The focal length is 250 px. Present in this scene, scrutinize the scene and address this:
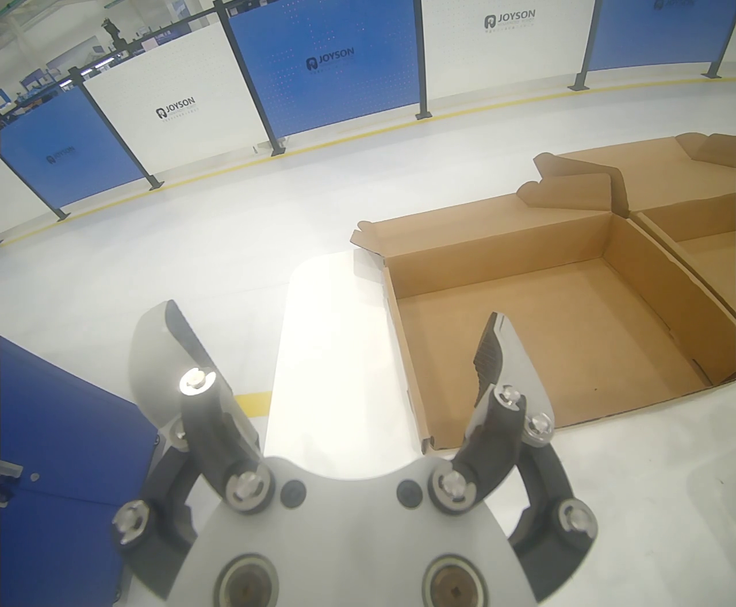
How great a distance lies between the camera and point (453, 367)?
1.044ft

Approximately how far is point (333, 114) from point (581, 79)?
229.5 centimetres

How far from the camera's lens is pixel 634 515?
0.213m

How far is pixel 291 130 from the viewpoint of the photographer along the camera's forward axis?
2.368 m

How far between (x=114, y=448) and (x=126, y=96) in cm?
297.0

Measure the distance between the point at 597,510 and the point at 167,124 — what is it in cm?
344.1

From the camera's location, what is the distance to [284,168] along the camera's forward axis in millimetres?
2391

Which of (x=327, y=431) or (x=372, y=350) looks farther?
(x=372, y=350)

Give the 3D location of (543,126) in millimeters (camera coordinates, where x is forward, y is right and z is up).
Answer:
(1910, 1408, 1305)

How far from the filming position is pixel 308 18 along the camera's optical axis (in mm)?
1825

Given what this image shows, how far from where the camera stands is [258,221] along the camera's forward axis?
1.897 metres

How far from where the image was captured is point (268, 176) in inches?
93.01

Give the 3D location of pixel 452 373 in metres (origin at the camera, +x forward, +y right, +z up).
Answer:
(0.313, 0.121, -0.088)

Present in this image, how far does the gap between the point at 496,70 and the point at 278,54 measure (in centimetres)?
184.2

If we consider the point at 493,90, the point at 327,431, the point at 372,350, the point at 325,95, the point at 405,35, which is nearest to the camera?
the point at 327,431

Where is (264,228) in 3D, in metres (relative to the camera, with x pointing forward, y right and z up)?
(1.818, -0.637, 0.518)

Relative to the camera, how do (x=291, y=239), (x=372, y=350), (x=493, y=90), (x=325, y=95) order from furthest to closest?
(x=493, y=90) → (x=325, y=95) → (x=291, y=239) → (x=372, y=350)

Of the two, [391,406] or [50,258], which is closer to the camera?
[391,406]

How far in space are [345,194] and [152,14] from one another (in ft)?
7.217

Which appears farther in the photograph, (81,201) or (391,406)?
(81,201)

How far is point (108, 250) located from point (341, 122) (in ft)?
7.509

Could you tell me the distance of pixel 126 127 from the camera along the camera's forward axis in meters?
2.414

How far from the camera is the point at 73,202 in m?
2.892
